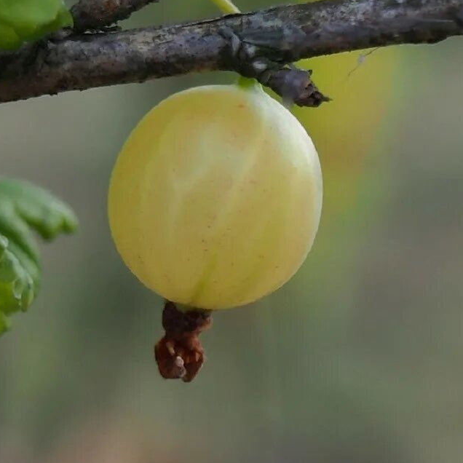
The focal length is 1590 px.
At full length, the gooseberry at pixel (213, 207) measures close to 0.023 meters.
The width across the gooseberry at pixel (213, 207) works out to 0.016 meters.
